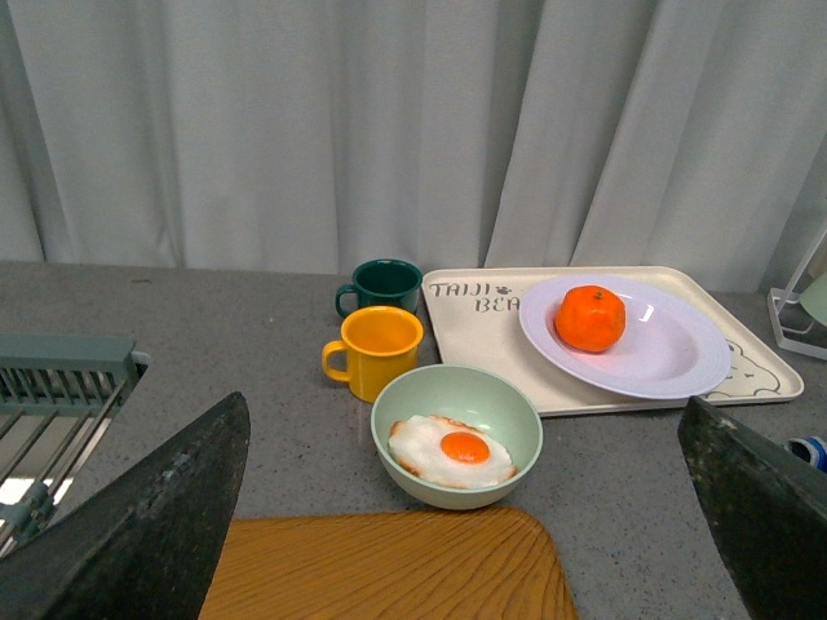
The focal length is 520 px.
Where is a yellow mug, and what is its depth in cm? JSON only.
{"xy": [380, 341], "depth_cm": 51.2}
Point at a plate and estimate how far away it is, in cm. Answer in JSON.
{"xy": [669, 355], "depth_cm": 58.1}
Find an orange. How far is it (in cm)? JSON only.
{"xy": [589, 319], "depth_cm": 54.0}
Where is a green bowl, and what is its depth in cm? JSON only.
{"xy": [474, 397], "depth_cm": 45.8}
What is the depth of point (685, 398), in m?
0.52
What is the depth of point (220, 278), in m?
0.69
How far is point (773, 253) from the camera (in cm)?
69.2
